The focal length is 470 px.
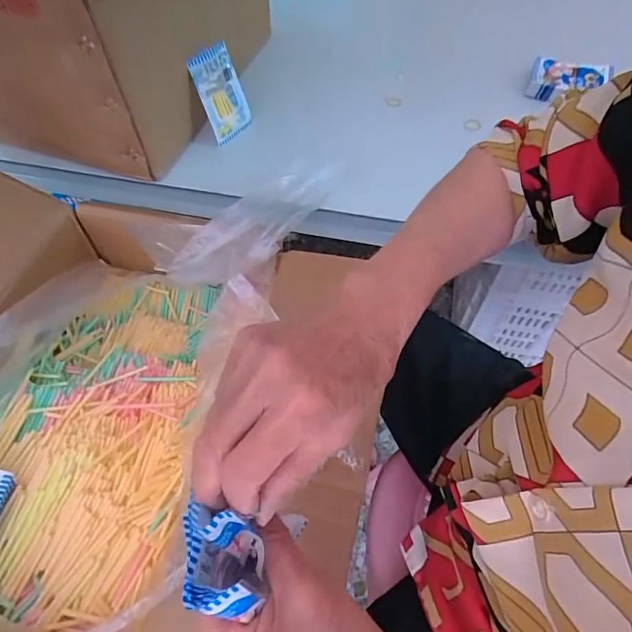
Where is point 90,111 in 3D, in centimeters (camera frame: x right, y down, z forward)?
(-25.0, -22.6, 51.6)

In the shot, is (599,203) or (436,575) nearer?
(599,203)

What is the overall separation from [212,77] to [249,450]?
535 millimetres

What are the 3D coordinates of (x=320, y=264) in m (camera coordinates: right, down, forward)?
(0.005, -0.052, 0.473)

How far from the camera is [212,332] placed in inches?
16.72

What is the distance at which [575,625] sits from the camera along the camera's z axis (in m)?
0.210

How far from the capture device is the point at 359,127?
1.439 metres

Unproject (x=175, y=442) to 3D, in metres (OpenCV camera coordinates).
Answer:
(-0.127, 0.114, 0.421)

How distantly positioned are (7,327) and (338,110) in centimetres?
112.3

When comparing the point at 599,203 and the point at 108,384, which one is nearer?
the point at 599,203

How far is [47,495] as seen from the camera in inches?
15.59

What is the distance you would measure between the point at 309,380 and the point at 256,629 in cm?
11.8

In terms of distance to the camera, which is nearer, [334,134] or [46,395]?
[46,395]

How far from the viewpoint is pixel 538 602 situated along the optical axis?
0.243 m

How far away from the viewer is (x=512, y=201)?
13.25 inches

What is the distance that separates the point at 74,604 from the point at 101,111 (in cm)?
47.2

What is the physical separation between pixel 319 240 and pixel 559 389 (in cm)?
39.0

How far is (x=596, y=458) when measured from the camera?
22.8 cm

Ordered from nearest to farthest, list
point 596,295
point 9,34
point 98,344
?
1. point 596,295
2. point 9,34
3. point 98,344

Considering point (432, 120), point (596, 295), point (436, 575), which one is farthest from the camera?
point (432, 120)

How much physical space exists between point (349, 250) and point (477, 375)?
22.1 centimetres

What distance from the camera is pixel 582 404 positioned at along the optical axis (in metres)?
0.245

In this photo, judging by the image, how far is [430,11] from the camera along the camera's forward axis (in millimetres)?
1230
